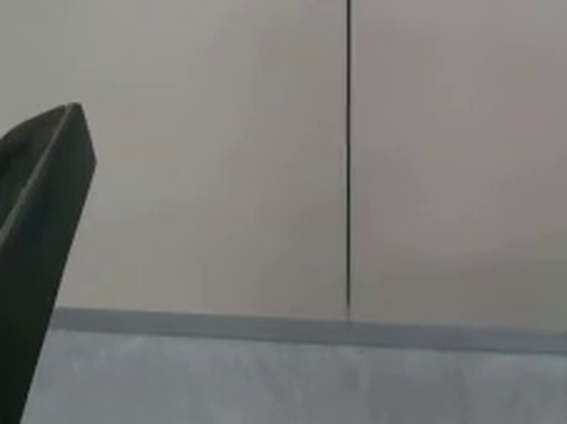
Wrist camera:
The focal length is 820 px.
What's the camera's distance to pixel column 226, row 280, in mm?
About 763 mm.
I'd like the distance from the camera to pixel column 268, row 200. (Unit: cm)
About 67.9 cm.
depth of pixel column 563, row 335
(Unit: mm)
About 853 mm.
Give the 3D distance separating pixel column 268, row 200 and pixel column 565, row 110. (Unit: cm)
About 25.0 cm.
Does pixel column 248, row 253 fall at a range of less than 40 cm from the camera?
No.
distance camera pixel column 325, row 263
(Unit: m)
About 0.730 m.
